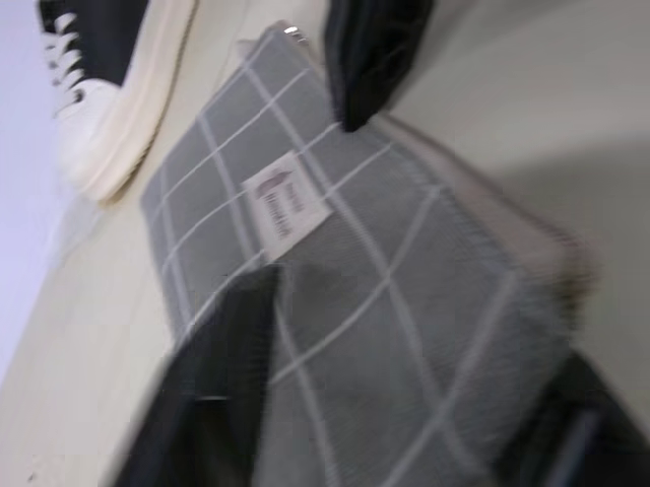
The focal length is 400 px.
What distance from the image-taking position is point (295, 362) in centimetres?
10.1

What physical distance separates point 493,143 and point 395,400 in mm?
64

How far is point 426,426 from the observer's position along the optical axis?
2.89 inches

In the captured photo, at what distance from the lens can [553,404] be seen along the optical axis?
64mm

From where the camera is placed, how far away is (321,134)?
140 millimetres

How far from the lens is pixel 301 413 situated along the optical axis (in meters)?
0.093

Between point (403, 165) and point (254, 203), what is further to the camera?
point (254, 203)

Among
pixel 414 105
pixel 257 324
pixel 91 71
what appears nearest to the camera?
pixel 257 324

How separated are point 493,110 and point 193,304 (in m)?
0.114

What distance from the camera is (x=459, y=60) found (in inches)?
4.59

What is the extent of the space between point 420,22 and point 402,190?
49 mm

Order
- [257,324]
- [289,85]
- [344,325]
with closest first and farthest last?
[257,324] < [344,325] < [289,85]

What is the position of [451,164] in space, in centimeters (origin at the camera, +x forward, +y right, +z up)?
(10.0, 3.2, 2.0)

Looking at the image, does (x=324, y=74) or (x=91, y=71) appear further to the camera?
(x=91, y=71)

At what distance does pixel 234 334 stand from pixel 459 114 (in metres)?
0.083

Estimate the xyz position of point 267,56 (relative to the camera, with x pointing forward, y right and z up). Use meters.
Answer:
(0.186, -0.026, 0.088)

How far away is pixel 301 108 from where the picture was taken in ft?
0.505

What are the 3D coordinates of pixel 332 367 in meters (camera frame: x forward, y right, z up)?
(0.095, 0.002, -0.029)

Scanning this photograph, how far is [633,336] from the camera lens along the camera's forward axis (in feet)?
0.227

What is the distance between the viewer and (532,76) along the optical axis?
98 mm

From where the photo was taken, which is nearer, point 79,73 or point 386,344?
point 386,344
